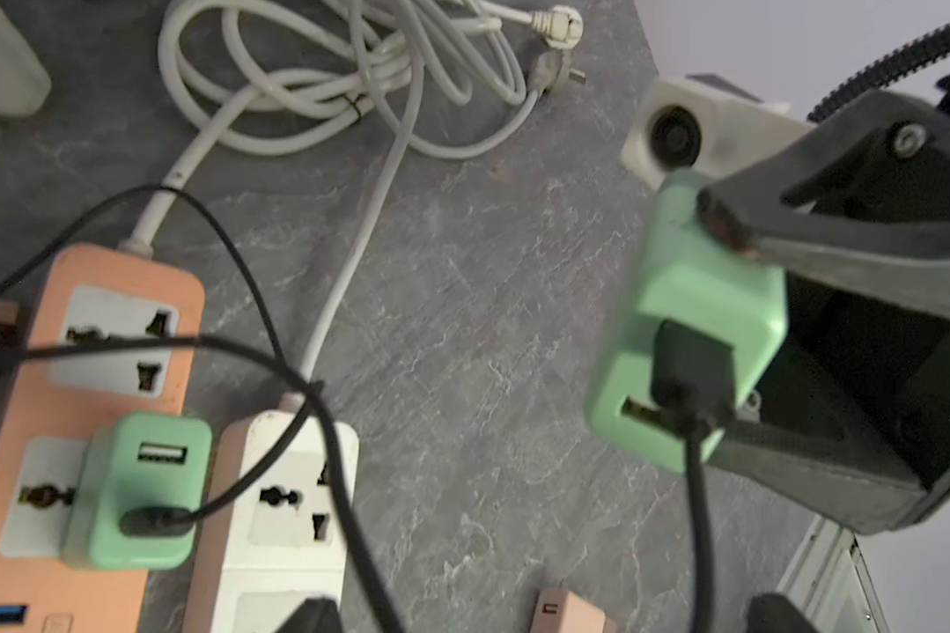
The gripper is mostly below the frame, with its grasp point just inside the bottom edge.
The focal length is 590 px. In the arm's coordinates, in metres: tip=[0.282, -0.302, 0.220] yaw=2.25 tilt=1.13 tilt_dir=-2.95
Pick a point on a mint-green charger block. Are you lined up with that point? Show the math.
Mint-green charger block: pixel (671, 281)
Spot straight below the gripper: (166, 619)
Offset right in the image ≈ -0.001 m
Offset up in the image ≈ 0.047 m
Image right, in the arm's axes = (cos(yaw), sin(yaw)) = (cos(2.25), sin(2.25)) = (-0.628, 0.778)
Image up, in the arm's axes = (-sin(yaw), cos(yaw)) = (-0.778, -0.628)
Move = offset right × image right + offset up × image up = -0.001 × (-0.628, 0.778) + 0.047 × (-0.778, -0.628) = (-0.036, -0.030) m
New position = tip + move = (0.282, -0.302) + (-0.036, -0.030) = (0.246, -0.332) m
Distance to move = √((-0.036)² + (-0.030)²) = 0.047 m
Lined up (within 0.02 m)? 0.047 ≥ 0.02, so no
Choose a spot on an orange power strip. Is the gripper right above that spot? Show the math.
Orange power strip: pixel (112, 598)
Spot straight below the gripper: (166, 619)
Offset right in the image ≈ -0.025 m
Offset up in the image ≈ 0.006 m
Image right, in the arm's axes = (cos(yaw), sin(yaw)) = (cos(2.25), sin(2.25)) = (-0.628, 0.778)
Image up, in the arm's axes = (-sin(yaw), cos(yaw)) = (-0.778, -0.628)
Move = offset right × image right + offset up × image up = -0.025 × (-0.628, 0.778) + 0.006 × (-0.778, -0.628) = (0.011, -0.023) m
New position = tip + move = (0.282, -0.302) + (0.011, -0.023) = (0.293, -0.325) m
Distance to move = √(0.011² + (-0.023)²) = 0.025 m
Lined up (within 0.02 m)? 0.025 ≥ 0.02, so no
